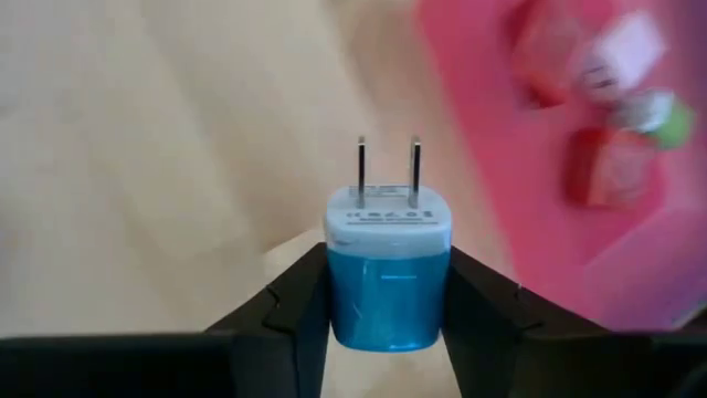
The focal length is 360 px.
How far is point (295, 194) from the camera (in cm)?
20.8
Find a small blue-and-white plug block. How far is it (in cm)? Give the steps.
Position in the image: (386, 271)
Edges: (326, 247), (450, 247)
Apparent size = 450 - 326 = 124 px
Real size ≈ 2.9 cm
Distance from the camera = focal length × real size / apparent size = 360 × 2.9 / 124 = 8.4 cm
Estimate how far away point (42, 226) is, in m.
0.171
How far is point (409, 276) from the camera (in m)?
0.082
